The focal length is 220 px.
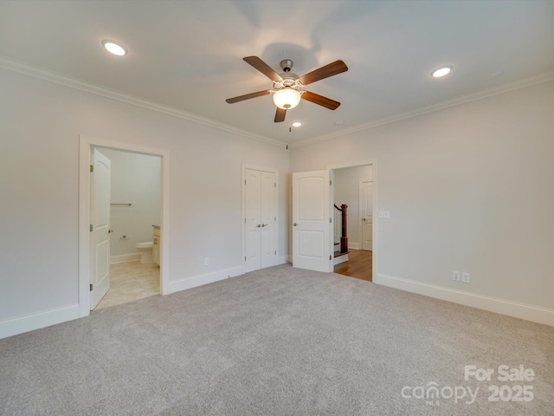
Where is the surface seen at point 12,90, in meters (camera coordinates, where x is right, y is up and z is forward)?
(-2.69, 1.20, 2.26)

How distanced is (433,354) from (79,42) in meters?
4.13

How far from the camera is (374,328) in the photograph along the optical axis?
2361mm

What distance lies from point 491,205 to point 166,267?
442 cm

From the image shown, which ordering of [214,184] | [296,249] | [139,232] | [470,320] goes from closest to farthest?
[470,320]
[214,184]
[296,249]
[139,232]

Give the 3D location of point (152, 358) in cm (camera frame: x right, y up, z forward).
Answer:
(-106, -128, 189)

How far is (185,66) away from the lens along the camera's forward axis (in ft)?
7.48

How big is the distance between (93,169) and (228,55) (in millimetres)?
2173

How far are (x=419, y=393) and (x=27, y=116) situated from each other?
4314mm

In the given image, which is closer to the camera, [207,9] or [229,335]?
[207,9]

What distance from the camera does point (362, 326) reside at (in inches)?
94.3

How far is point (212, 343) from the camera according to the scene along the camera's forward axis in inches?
82.4

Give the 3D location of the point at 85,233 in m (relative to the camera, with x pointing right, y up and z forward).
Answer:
(-2.28, -0.30, 2.63)

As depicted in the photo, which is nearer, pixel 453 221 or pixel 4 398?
pixel 4 398

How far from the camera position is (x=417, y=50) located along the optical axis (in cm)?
206

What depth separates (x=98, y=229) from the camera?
2.96 m

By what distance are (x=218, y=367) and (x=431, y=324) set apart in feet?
7.38

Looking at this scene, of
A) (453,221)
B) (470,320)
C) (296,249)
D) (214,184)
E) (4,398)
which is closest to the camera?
(4,398)

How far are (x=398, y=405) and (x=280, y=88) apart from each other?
272cm

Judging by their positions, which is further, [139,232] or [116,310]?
[139,232]

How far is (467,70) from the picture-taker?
2.36 m

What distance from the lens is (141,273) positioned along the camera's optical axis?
4340mm

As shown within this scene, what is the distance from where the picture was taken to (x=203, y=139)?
12.2 feet
